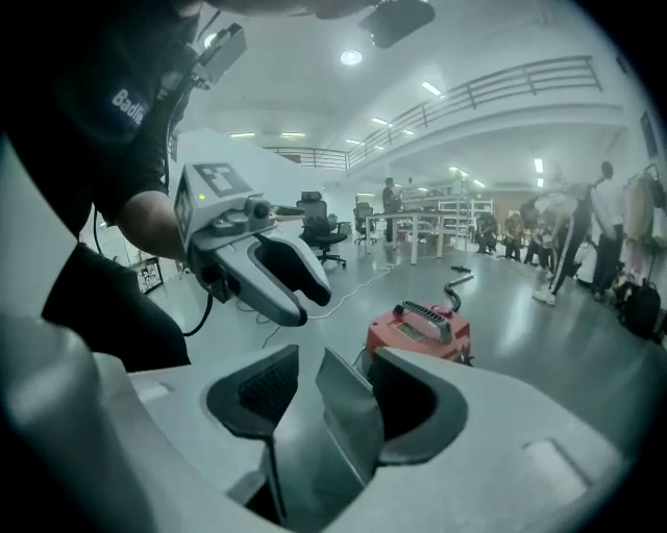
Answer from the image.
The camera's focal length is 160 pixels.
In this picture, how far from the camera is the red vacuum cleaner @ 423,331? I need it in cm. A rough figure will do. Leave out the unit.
27
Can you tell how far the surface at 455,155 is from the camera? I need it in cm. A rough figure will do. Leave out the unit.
278
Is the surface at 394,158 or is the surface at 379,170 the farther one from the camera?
surface at 379,170
